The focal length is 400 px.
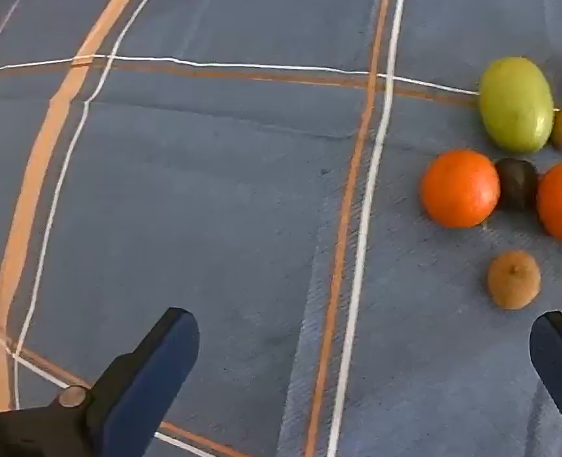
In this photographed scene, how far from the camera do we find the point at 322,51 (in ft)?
0.72

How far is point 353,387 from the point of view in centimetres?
17.1

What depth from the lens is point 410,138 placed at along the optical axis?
0.640 ft

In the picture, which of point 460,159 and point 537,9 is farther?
point 537,9

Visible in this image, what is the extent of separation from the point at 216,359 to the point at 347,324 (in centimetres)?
6.6

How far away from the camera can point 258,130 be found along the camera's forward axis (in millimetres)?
216

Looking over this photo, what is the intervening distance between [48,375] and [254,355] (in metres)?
0.14

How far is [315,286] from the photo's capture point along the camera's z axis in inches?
7.37

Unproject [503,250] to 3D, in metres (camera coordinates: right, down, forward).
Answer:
(0.105, 0.013, 0.170)

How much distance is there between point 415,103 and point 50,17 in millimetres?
353

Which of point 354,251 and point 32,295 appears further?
point 32,295

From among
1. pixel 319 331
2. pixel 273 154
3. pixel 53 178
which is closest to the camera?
pixel 319 331

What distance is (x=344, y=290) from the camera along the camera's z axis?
184mm

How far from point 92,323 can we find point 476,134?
23.8cm

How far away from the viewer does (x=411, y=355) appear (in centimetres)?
16.9

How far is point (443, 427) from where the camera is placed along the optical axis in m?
0.16

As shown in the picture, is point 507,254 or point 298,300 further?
point 298,300

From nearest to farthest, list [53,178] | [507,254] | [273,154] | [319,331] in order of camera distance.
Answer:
1. [507,254]
2. [319,331]
3. [273,154]
4. [53,178]

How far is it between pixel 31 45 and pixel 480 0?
388 mm

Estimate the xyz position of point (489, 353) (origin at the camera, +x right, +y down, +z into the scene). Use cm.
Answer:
(9.3, 6.0, 16.0)

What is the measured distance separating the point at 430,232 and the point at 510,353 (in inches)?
2.79

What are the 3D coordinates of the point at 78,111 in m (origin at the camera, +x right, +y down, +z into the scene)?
(-0.150, -0.079, 0.254)

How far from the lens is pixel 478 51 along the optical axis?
198 mm
